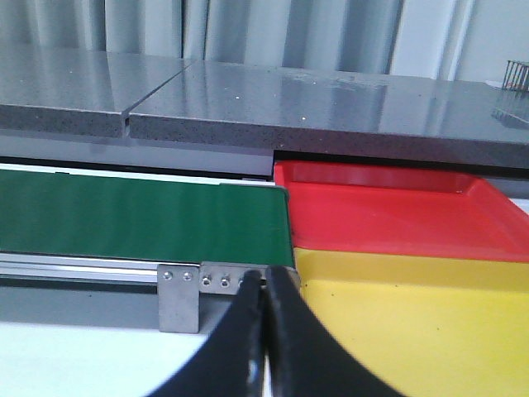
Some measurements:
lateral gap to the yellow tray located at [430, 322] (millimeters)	150 right
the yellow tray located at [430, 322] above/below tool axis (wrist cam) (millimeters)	176 down
